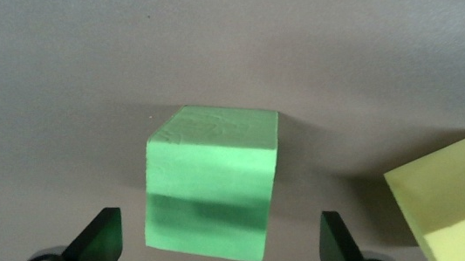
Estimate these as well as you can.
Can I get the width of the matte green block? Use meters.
approximately 0.058 metres
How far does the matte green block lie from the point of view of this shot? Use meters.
approximately 0.152 metres
